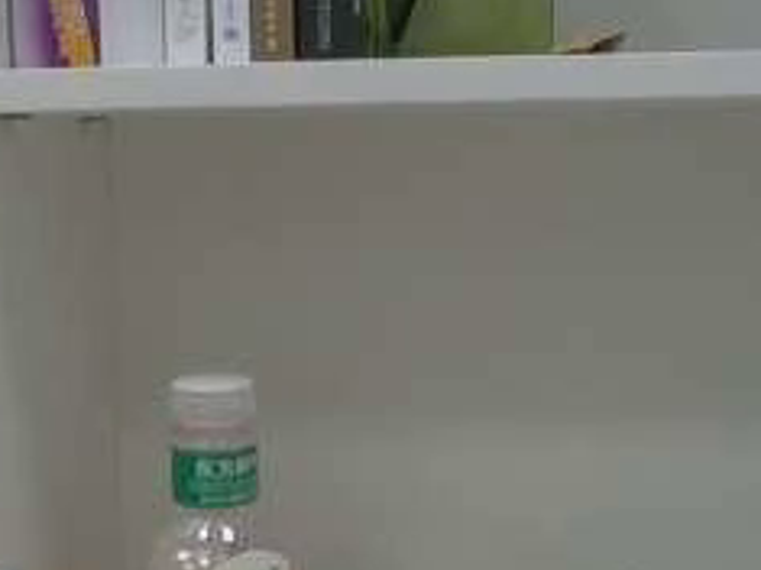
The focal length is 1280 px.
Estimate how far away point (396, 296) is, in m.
0.78
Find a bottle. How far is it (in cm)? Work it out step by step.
Pixel: (208, 406)
Edge pixels: (159, 544), (243, 553)
Size in the image = sqrt((243 - 159)^2 + (553 - 544)^2) = 84 px
Physical size: about 4.1 cm
Depth = focal length * physical size / size in the image = 1280 * 4.1 / 84 = 62.5 cm
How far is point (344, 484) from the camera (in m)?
0.80
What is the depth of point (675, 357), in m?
0.76
